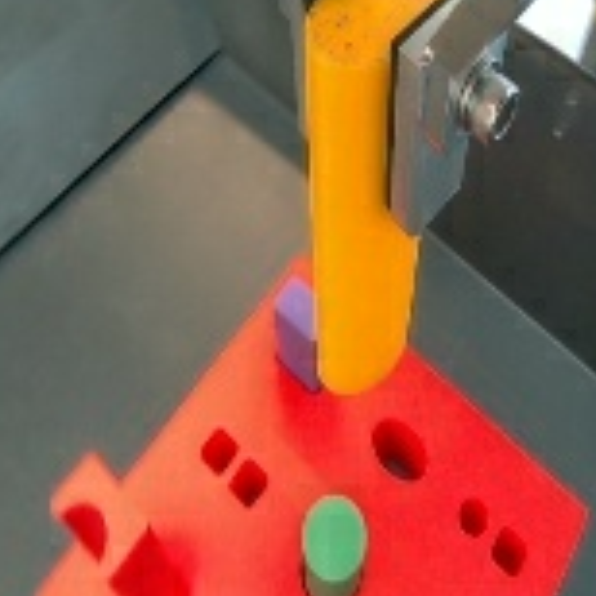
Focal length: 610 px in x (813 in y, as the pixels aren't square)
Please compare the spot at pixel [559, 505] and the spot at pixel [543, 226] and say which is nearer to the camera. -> the spot at pixel [559, 505]
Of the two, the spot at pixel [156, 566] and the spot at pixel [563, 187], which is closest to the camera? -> the spot at pixel [156, 566]
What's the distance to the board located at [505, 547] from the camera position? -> 36.4 centimeters
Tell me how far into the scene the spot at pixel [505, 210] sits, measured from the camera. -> 44.9 centimeters
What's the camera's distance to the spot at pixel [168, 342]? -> 47.0 centimeters
